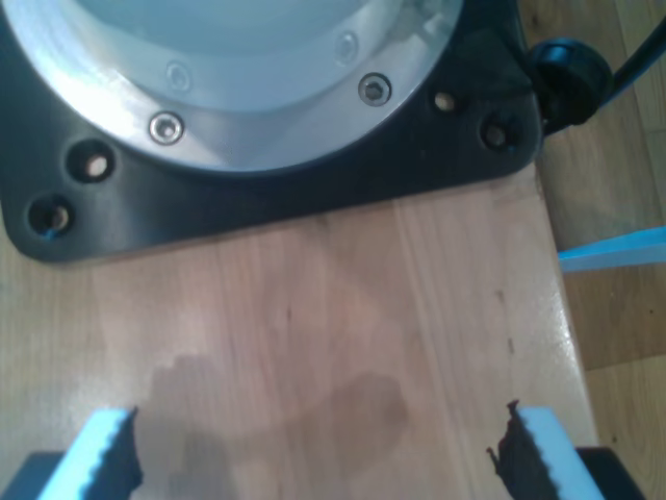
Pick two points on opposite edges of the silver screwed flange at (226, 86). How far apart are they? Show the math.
True span ~ 9.0 cm
Edges: (48, 86), (418, 86)
Apparent span = 418 - 48 = 370 px
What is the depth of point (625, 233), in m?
0.979
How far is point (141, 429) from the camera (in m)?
0.172
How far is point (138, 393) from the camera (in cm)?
17.2
